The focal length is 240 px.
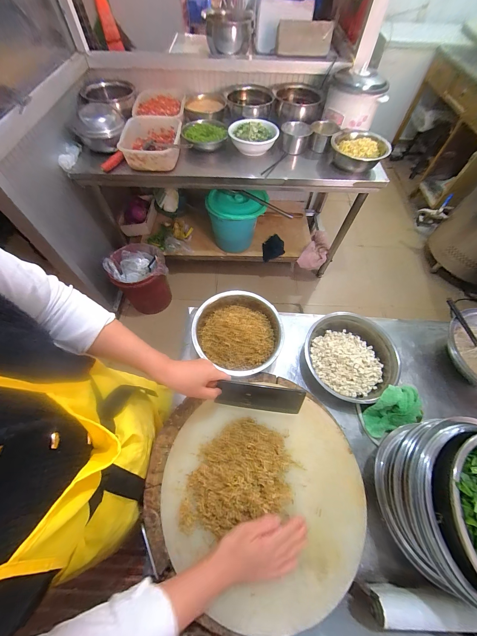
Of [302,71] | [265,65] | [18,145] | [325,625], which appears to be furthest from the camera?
[302,71]

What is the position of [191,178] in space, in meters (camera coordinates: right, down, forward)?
(-0.225, -0.666, 1.140)

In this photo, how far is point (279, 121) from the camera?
1322 millimetres

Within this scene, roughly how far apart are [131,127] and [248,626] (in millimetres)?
1752

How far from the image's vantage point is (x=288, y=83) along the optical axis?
52.80 inches

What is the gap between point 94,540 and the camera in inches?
13.05

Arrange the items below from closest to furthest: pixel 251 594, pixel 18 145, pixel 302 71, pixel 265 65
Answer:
pixel 251 594 < pixel 18 145 < pixel 265 65 < pixel 302 71

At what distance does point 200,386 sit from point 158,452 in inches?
7.49

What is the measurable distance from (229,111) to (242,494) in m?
1.729

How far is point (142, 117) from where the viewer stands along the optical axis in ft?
3.921

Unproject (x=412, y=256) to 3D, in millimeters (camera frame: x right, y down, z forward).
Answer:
(1216, -428, 1673)

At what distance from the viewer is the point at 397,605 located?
15.29 inches

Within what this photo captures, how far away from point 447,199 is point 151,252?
2334mm

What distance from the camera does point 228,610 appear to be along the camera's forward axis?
361mm

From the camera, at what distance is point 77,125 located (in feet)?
3.601

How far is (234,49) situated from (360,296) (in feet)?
5.363

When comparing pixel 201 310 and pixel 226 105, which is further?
pixel 226 105

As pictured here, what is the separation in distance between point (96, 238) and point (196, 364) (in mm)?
1317

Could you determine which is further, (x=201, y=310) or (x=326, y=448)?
(x=201, y=310)

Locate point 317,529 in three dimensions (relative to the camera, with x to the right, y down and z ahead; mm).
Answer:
(138, 368, 416)

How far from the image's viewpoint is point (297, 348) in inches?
27.49

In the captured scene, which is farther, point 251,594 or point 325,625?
point 325,625

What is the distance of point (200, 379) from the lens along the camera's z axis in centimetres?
42.1
